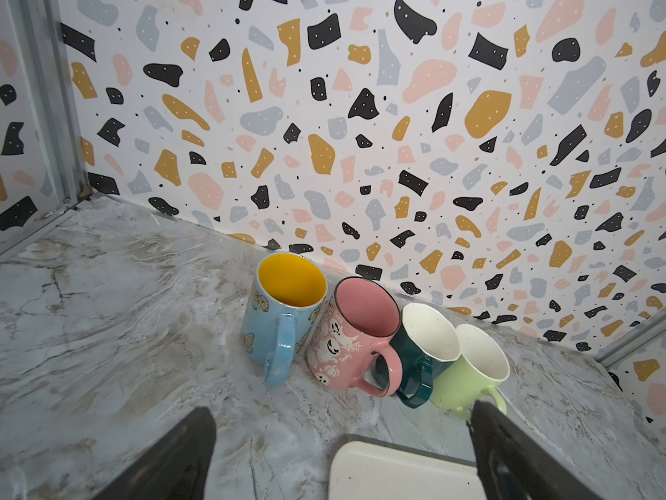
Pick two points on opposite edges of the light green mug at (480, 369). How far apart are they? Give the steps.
Real size ~ 12.2 cm
Edge pixels: (461, 418), (493, 340)
Size in pixels = sqrt((493 - 461)**2 + (418 - 340)**2) = 84 px
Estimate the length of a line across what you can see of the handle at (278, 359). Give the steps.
Real size ~ 7.5 cm
Edge pixels: (270, 388), (292, 315)
Size in pixels = sqrt((292 - 270)**2 + (388 - 315)**2) = 76 px
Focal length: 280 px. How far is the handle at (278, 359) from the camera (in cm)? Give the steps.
Distance = focal length * real size / size in pixels = 280 * 7.5 / 76 = 27.6 cm
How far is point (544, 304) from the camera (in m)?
0.64
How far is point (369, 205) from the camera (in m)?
0.50
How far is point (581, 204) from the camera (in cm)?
49.9
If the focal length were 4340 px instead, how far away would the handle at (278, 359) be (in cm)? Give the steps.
Distance = focal length * real size / size in pixels = 4340 * 7.5 / 76 = 428.3 cm
